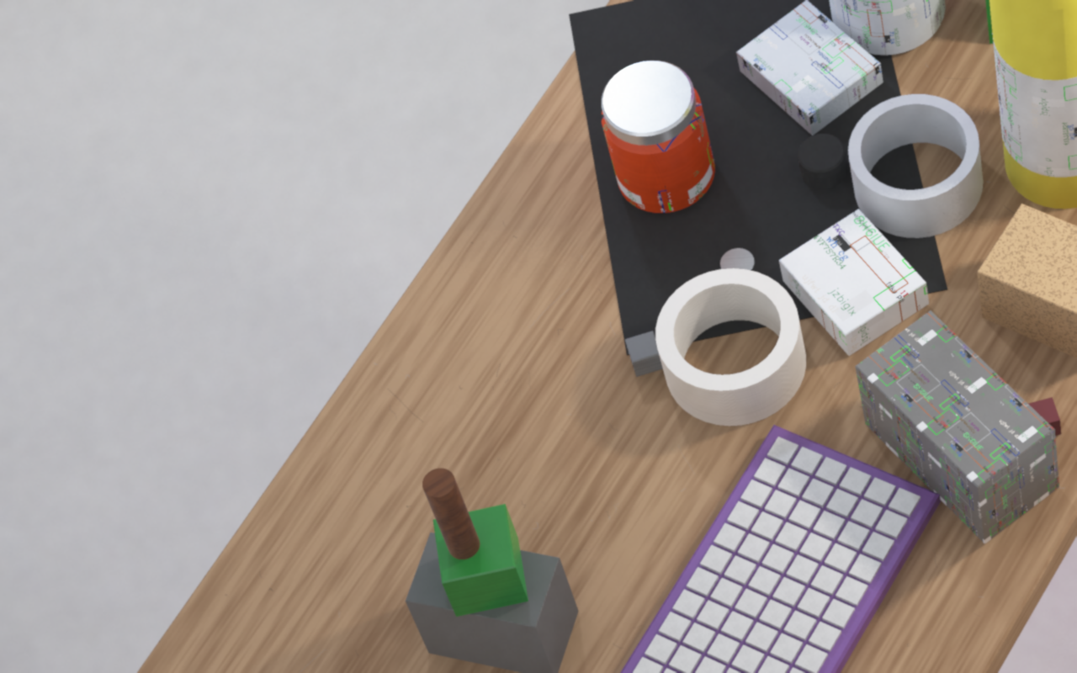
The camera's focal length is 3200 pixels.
How far off is the box at (854, 282) from whoever took this picture? Tell me briefly. 2.27 m.
Estimate depth: the cube at (486, 568). Answer in a sentence. I'd estimate 2.09 m.
For the spot at (538, 90) and the spot at (728, 378), whose distance to the camera is larger? Answer in a sentence. My answer is the spot at (538, 90).
